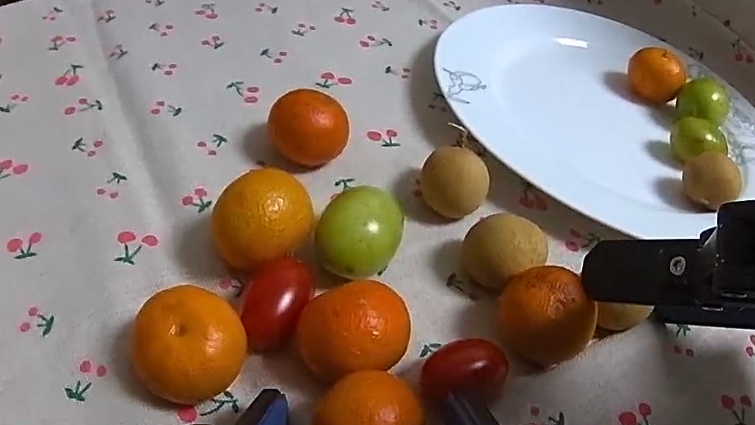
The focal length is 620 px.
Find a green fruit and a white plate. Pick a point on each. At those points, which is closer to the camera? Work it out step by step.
Green fruit: at (361, 226), depth: about 19.8 cm
White plate: at (534, 81), depth: about 30.6 cm
Compare the depths: 19.8 < 30.6
Answer: green fruit
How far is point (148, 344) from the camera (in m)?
0.16
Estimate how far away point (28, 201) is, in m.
0.21
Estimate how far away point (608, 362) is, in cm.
19.6
